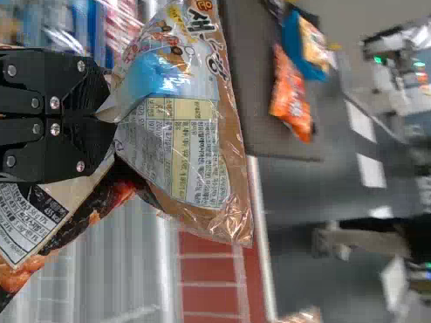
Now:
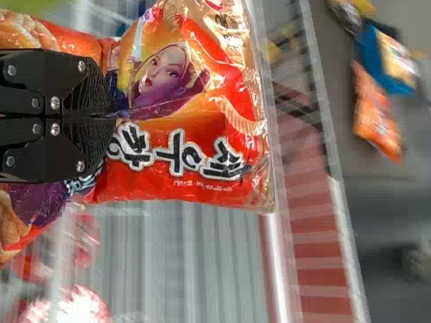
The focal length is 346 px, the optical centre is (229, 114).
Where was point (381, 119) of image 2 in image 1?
[296, 100]
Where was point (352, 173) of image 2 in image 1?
[266, 152]
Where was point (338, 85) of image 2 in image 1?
[258, 64]
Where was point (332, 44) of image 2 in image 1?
[256, 25]
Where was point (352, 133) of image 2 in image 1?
[268, 112]
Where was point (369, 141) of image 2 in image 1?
[283, 121]
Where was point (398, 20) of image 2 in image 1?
[320, 10]
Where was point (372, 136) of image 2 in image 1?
[287, 117]
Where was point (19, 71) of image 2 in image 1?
on the gripper
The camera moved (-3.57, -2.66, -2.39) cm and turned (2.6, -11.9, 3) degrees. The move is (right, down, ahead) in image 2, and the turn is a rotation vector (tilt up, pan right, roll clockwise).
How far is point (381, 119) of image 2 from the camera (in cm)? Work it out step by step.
In image 1: (296, 100)
Lens distortion: small
With the camera's turn undone = (296, 100) rotated by (-2.6, 11.9, -3) degrees = (374, 110)
Parallax in y = 110 - 119 = -9 px, too small to triangulate
Depth by eye ≈ 117.5 cm
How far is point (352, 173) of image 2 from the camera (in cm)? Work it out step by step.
In image 1: (266, 152)
Lens distortion: small
With the camera's turn undone = (266, 152) rotated by (-2.6, 11.9, -3) degrees = (344, 166)
Parallax in x = 344 - 352 = -8 px, too small to triangulate
Depth by eye ≈ 100.8 cm
